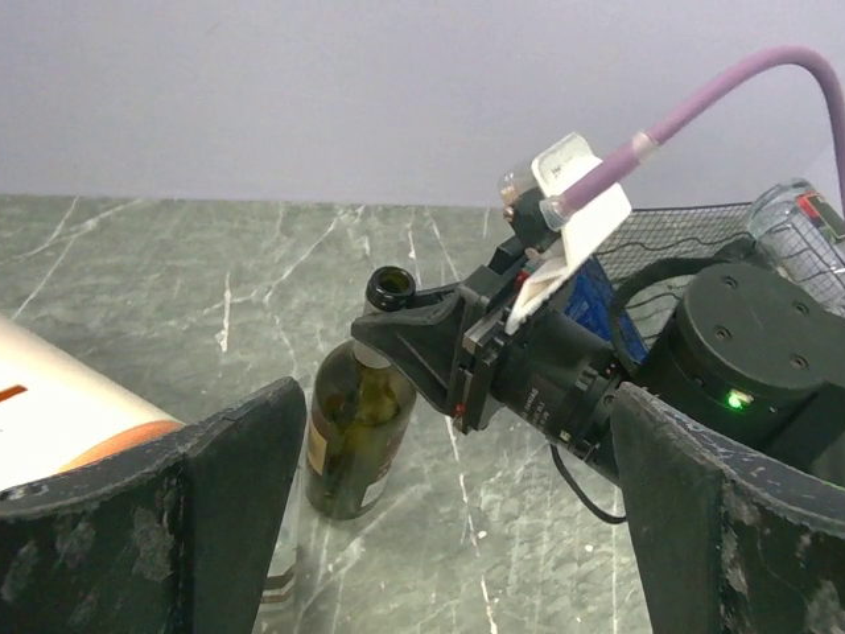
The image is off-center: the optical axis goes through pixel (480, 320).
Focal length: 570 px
I'm trying to figure out where the wine bottle is compared to the tips of the gripper fingers. Can you give me x, y, z in millimetres? The axes follow the camera: x right, y down, z forward.

[-73, 33, 239]

